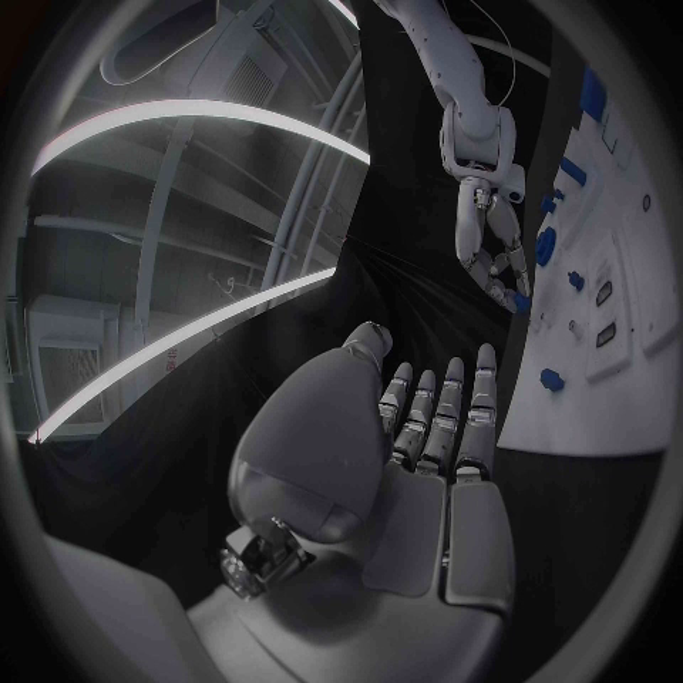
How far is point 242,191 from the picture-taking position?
1820 mm

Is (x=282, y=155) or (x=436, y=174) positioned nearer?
(x=436, y=174)

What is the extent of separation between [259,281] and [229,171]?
3.921 feet

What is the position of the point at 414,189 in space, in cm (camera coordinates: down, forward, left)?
(-90.2, 122.7, -51.2)

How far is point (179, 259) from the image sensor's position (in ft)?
5.490

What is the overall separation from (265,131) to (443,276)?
2.362 metres

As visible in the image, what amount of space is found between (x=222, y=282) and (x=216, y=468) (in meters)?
2.302

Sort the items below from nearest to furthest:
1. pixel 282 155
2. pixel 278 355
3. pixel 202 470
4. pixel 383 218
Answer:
pixel 202 470
pixel 278 355
pixel 383 218
pixel 282 155

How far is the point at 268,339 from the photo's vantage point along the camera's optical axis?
990 millimetres

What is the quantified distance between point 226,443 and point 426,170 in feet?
5.584

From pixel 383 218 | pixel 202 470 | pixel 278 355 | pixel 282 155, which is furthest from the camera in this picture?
pixel 282 155

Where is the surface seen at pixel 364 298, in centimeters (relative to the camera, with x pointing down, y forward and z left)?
(-24.1, 131.3, -13.2)

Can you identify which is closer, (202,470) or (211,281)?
(202,470)

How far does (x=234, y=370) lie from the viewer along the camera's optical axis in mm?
763

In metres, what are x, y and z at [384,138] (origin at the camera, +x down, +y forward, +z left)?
(-1.254, 1.174, -0.303)

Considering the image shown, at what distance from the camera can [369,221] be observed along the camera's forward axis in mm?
1467

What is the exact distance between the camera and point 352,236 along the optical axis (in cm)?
153.2

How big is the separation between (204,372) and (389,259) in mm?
1286

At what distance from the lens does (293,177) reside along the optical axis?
7.392 ft

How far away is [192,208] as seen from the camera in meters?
1.492

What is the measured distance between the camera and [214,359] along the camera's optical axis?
0.797 m

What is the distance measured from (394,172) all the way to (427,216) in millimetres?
421

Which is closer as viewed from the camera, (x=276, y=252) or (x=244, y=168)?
(x=244, y=168)
